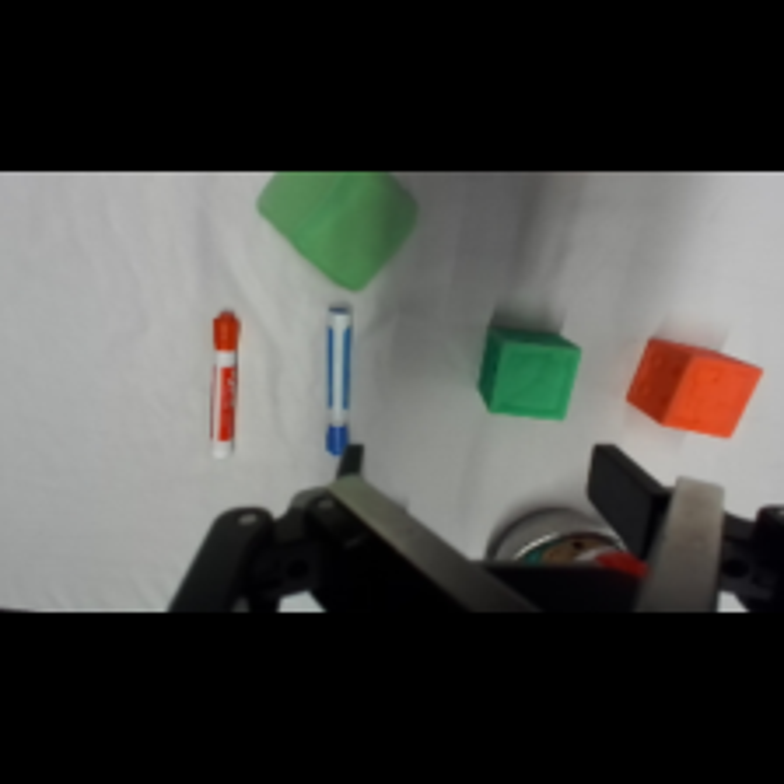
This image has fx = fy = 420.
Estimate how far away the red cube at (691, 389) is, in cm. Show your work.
True size ≈ 5.9 cm
Endpoints: (677, 430), (706, 351)
Apparent size = sqrt((706 - 677)^2 + (430 - 351)^2) = 84 px
Depth = focal length * true size / apparent size = 420 * 5.9 / 84 = 29.5 cm
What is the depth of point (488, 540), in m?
0.401
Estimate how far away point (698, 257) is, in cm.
32.0
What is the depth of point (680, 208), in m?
0.309
